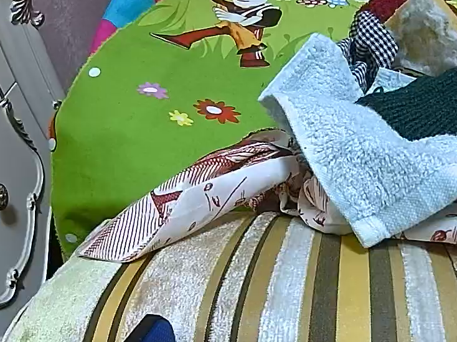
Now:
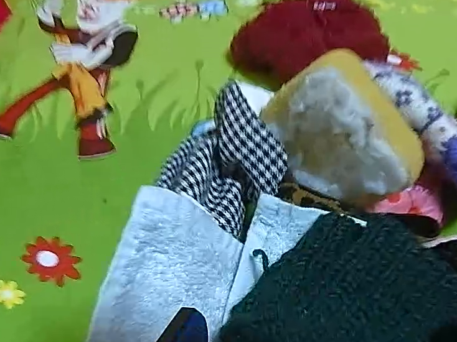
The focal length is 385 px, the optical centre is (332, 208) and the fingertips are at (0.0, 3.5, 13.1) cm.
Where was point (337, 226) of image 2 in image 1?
[427, 78]
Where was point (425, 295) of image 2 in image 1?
out of view
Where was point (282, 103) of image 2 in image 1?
[395, 18]
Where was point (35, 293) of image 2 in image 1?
[201, 123]
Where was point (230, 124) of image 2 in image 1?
[362, 28]
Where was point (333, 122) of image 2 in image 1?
[425, 20]
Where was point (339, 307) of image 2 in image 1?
[426, 96]
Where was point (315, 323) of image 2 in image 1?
[413, 100]
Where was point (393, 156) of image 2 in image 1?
out of view
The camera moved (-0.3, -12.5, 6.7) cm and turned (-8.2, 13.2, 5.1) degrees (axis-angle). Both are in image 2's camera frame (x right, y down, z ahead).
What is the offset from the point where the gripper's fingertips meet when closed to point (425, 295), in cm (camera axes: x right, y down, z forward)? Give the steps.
Same point in image 1: out of view, so can't triangulate
Depth by eye: about 12.6 cm
Right of the camera: about 3.2 cm
Down from the camera: about 3.0 cm
Offset = (right, down, depth) - fingertips = (3.2, 3.0, 12.6) - (0.0, 3.5, 13.1) = (3.2, -0.5, -0.5) cm
Would the fingertips close on that exact spot? maybe
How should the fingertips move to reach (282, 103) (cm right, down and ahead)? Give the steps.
Same point in image 1: (395, 18)
Lens distortion: too large to triangulate
Depth by eye: about 15.4 cm
Right of the camera = (x - centre x) * depth / focal length = (282 - 332) * 15.4 / 385 = -2.0 cm
Down from the camera = (y - centre y) * depth / focal length = (103 - 208) * 15.4 / 385 = -4.2 cm
Offset = (right, down, depth) - fingertips = (-2.0, -4.2, 15.4) - (0.0, 3.5, 13.1) = (-2.0, -7.7, 2.3) cm
Would the fingertips close on that exact spot? no
